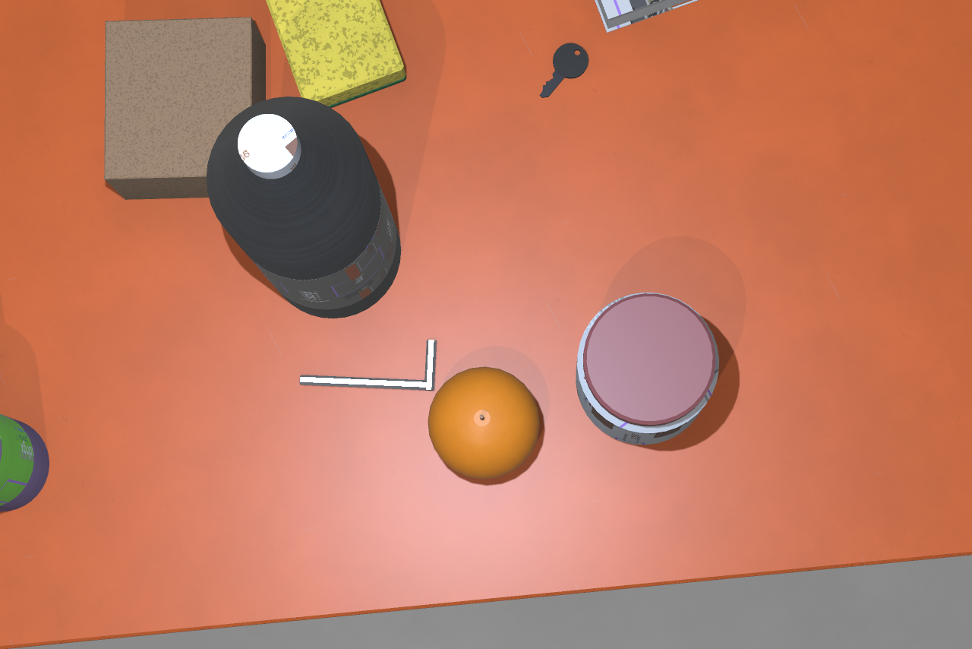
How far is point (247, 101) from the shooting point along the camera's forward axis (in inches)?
50.47

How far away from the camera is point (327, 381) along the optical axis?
4.318ft

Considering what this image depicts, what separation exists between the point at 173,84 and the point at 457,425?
0.279 m

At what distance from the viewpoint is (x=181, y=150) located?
1.279 metres

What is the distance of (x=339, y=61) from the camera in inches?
51.94

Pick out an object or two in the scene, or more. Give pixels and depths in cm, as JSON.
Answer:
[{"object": "jar", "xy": [645, 368], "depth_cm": 120.4}, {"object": "box", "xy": [175, 99], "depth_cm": 128.4}]

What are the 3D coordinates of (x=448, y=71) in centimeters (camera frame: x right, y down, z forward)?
(-2.5, -16.6, 134.8)

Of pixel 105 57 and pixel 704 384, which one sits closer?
pixel 704 384

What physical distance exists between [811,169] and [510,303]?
214 mm

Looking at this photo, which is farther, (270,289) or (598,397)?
(270,289)

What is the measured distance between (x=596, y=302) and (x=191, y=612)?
1.068ft

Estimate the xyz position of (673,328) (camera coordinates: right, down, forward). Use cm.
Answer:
(11.1, 0.2, 120.7)

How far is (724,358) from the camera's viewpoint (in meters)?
1.315

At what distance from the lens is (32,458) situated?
1.277m

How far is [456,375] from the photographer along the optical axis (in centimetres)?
127.9

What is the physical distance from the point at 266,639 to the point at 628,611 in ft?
1.185

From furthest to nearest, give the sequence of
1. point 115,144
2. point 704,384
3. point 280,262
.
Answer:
point 115,144 > point 704,384 > point 280,262

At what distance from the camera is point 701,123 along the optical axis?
1.337 metres
